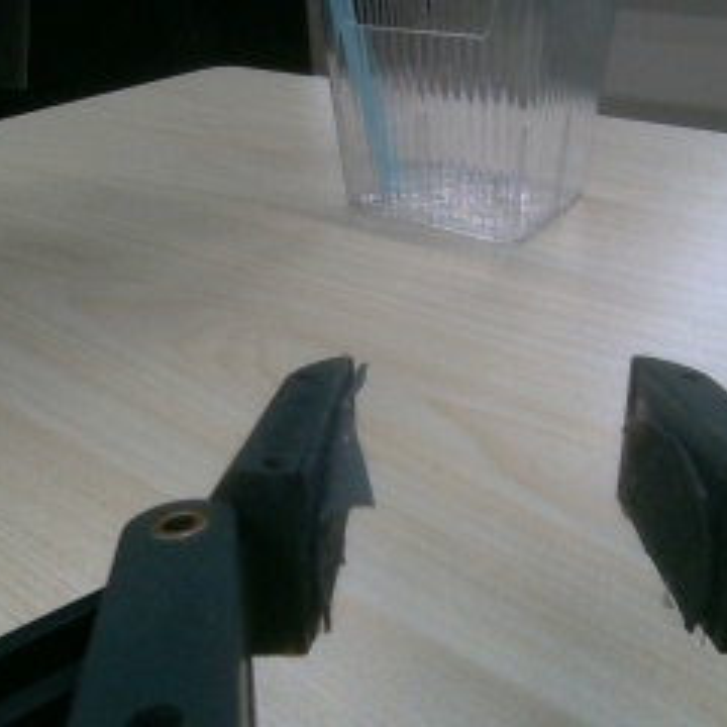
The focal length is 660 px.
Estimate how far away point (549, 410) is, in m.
0.202
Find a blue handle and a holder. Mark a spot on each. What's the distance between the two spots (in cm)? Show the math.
Blue handle: pixel (365, 92), depth ~ 29.1 cm
Holder: pixel (464, 107), depth ~ 26.7 cm
Offset in the image plane ~ 4.6 cm
Depth offset = 29.1 - 26.7 = 2.4 cm
Distance = sqrt(offset in the image plane**2 + depth offset**2) = sqrt(4.6**2 + 2.4**2) = 5.2 cm
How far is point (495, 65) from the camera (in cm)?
25.1
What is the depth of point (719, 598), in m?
0.075
